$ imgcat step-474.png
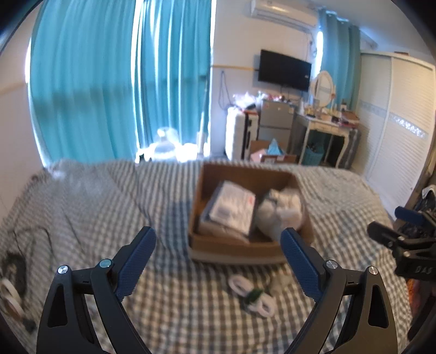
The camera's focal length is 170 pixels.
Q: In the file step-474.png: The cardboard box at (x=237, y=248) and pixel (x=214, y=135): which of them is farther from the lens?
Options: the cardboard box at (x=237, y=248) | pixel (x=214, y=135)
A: pixel (x=214, y=135)
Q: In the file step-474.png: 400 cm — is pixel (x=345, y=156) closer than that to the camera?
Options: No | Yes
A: Yes
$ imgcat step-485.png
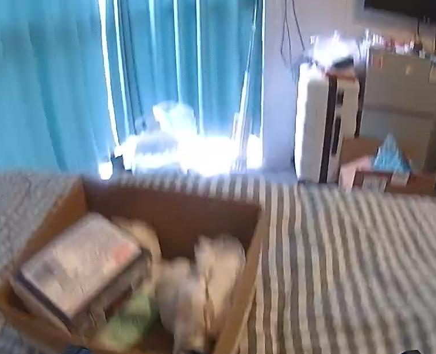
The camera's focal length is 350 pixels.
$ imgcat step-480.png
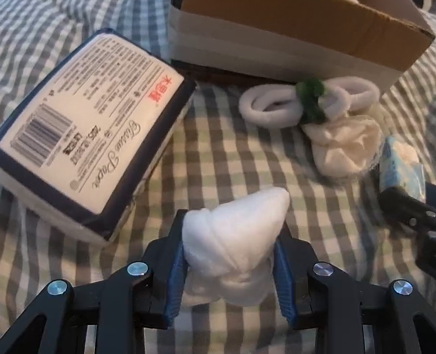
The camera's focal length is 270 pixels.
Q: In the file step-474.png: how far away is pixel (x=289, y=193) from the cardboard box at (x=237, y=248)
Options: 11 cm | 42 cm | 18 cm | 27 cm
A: 18 cm
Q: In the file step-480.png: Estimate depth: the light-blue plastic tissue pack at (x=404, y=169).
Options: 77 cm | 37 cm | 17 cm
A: 17 cm
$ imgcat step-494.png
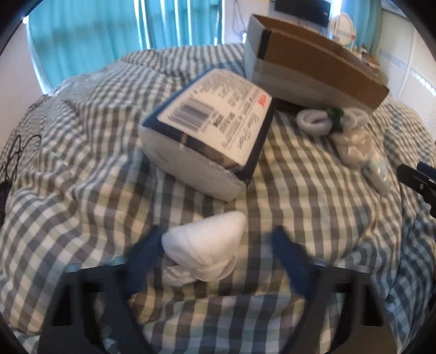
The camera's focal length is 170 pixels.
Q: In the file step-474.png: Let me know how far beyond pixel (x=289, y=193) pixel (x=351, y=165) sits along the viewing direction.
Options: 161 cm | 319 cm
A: 161 cm
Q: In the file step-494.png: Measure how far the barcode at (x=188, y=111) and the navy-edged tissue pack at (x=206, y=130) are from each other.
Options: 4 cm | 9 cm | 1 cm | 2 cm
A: 2 cm
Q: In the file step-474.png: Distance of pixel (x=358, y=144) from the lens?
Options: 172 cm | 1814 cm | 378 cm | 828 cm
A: 172 cm
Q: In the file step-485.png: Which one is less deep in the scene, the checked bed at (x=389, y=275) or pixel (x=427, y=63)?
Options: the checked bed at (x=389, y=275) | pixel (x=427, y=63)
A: the checked bed at (x=389, y=275)
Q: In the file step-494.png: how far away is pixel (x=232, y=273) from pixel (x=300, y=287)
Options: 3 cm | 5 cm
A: 5 cm
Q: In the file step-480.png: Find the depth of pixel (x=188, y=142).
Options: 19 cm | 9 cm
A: 19 cm
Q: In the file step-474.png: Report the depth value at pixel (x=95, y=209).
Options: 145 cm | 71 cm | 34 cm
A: 34 cm
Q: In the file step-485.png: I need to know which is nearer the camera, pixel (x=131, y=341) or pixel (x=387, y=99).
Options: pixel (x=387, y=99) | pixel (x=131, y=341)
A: pixel (x=131, y=341)
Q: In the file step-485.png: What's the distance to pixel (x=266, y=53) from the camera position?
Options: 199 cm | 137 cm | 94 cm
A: 199 cm
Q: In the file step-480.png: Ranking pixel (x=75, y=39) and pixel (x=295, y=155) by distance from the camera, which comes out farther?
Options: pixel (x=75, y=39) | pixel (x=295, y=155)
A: pixel (x=75, y=39)
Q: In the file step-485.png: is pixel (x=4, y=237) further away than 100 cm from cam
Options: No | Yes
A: No
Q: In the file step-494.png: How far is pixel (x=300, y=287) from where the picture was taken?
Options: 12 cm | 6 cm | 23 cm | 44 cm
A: 6 cm
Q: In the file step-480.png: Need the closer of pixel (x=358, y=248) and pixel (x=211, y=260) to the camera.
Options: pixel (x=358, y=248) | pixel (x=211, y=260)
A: pixel (x=211, y=260)
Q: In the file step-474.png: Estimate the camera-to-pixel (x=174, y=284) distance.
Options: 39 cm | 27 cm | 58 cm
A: 27 cm
